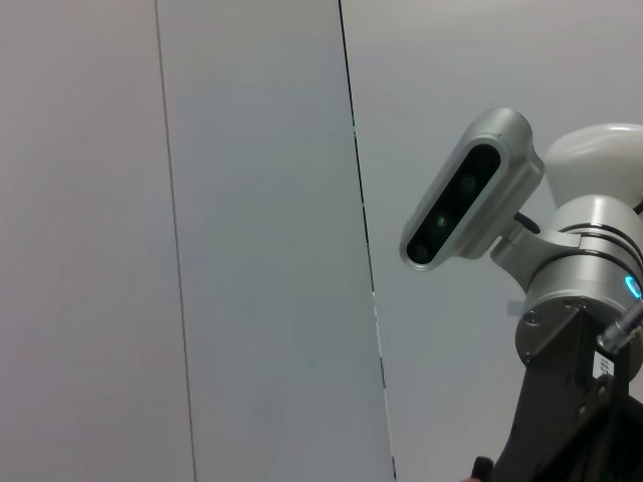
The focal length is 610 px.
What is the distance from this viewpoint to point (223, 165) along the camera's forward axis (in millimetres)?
611

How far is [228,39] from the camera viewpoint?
2.137 feet

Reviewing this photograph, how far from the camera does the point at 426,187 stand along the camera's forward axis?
33.20 inches

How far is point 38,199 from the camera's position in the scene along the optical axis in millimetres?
424

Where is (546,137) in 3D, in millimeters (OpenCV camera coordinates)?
(290, -134, 775)

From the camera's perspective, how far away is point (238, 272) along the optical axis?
1.987ft

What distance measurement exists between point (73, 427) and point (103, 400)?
30 mm

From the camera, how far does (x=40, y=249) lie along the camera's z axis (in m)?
0.419

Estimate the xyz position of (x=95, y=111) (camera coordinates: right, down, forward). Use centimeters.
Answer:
(-17.0, -10.3, 47.9)

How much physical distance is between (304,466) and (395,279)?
303 millimetres

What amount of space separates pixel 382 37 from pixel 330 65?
0.091 meters

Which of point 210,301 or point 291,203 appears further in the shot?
point 291,203

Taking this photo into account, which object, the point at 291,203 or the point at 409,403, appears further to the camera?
the point at 409,403

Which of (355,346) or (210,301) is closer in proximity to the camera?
(210,301)

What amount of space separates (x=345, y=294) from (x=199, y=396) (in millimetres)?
309

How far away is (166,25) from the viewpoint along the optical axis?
0.568 meters

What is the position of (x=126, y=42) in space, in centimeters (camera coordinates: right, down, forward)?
(-15.9, -17.0, 52.0)

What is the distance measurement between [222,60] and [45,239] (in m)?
0.297

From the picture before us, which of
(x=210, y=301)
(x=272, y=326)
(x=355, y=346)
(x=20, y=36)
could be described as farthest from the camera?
(x=355, y=346)

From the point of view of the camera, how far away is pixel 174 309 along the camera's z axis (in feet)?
1.705

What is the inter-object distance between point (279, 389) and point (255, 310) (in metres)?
0.089

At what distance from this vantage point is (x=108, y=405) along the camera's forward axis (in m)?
0.448

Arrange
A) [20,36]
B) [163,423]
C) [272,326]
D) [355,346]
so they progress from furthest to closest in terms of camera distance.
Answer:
[355,346] → [272,326] → [163,423] → [20,36]
